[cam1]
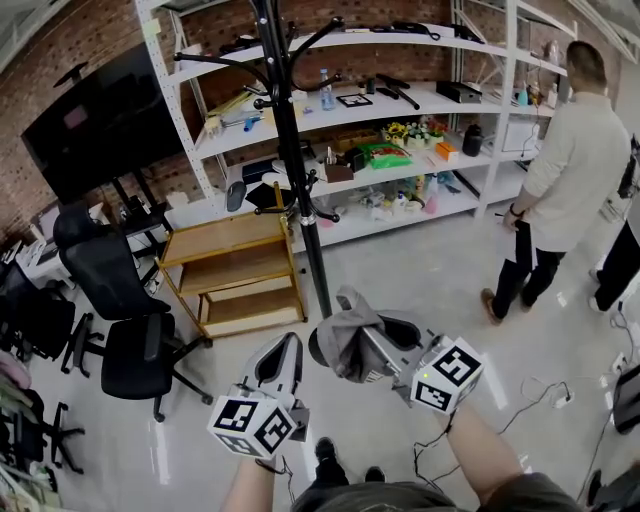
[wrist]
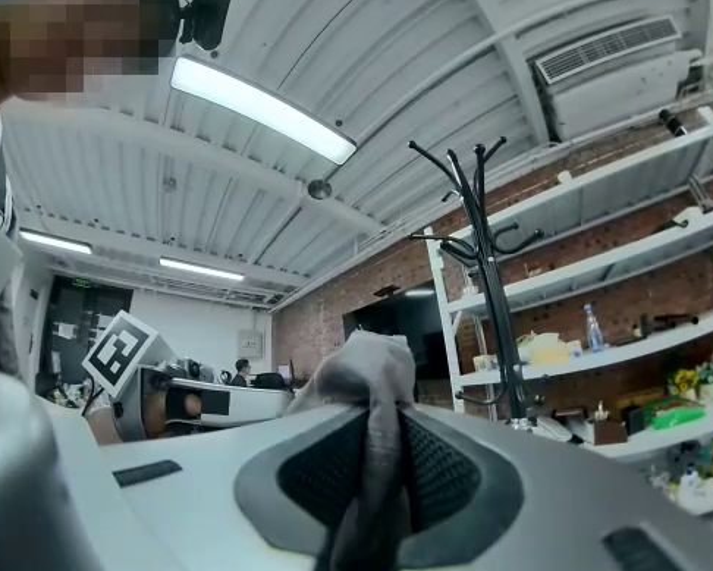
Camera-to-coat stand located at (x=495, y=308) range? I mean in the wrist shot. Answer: 0.43 m
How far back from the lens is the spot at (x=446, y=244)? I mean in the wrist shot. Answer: 0.44 m
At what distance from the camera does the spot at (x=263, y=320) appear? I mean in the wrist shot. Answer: 4.85 m
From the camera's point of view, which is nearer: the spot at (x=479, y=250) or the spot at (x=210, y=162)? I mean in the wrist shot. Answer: The spot at (x=479, y=250)
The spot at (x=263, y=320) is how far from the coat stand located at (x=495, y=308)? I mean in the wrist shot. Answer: 5.09 m
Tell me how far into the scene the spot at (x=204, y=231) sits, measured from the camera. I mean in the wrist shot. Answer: 2.64 m
